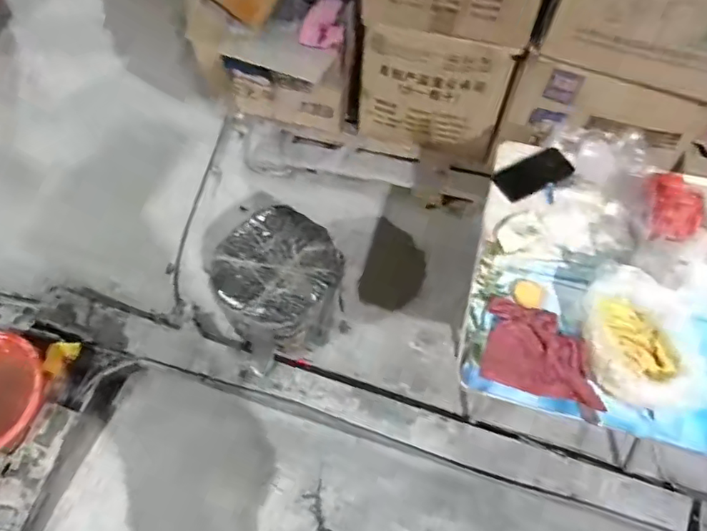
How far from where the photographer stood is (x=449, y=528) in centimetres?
125.2

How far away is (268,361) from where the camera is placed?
4.655 ft

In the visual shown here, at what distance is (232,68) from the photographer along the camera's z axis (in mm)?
1658

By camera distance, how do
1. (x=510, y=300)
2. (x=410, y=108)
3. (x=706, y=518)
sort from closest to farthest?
(x=510, y=300), (x=706, y=518), (x=410, y=108)

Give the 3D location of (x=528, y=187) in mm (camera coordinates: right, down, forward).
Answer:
(370, -166, 1158)

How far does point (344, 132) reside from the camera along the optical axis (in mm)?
1692

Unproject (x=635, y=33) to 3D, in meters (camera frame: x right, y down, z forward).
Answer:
(0.611, -0.503, 1.199)

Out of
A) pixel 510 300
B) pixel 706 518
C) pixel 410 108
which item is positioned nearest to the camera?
pixel 510 300

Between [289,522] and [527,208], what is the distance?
2.960ft

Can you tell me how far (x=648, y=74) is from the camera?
1.244m

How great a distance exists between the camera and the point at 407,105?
153.5cm

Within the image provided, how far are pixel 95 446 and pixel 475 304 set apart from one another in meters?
1.047

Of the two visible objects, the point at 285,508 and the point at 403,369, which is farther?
the point at 403,369

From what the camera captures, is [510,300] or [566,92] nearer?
[510,300]

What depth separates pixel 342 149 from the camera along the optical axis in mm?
1715

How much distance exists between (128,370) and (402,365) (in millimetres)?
748

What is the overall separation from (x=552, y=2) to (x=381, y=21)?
16.21 inches

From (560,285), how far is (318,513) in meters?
0.773

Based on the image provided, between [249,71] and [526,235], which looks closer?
[526,235]

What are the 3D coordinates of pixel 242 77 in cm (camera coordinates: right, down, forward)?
(-35.4, -59.7, 167.9)

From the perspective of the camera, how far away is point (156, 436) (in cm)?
137.8

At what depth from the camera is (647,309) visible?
0.988m

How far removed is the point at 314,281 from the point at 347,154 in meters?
0.571
